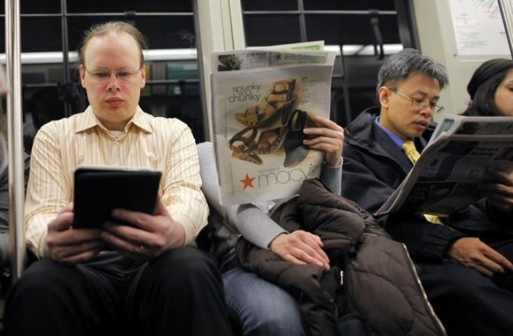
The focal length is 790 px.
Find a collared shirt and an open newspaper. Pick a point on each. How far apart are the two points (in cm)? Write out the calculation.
Collared shirt: pixel (112, 150), depth ≈ 191.1 cm
Open newspaper: pixel (268, 118), depth ≈ 177.3 cm
Offset in the image plane ≈ 38.1 cm
Depth offset = 191.1 - 177.3 = 13.8 cm
Straight-line distance = √(offset in the image plane² + depth offset²) = √(38.1² + 13.8²) = 40.5 cm
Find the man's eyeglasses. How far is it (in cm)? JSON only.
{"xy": [420, 103], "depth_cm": 233.7}
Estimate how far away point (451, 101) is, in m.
3.104
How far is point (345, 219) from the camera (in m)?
1.766
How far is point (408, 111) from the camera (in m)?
2.335
